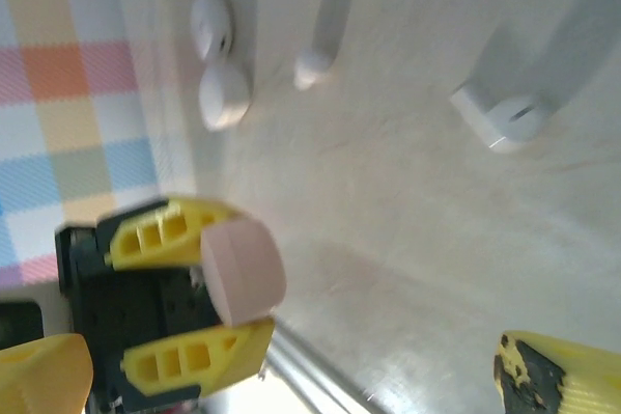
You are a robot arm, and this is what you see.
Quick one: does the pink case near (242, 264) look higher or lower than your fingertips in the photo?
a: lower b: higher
b
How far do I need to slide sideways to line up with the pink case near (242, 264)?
left 17 millimeters
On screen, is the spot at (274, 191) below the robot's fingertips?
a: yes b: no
b
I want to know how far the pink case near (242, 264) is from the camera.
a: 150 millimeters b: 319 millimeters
a
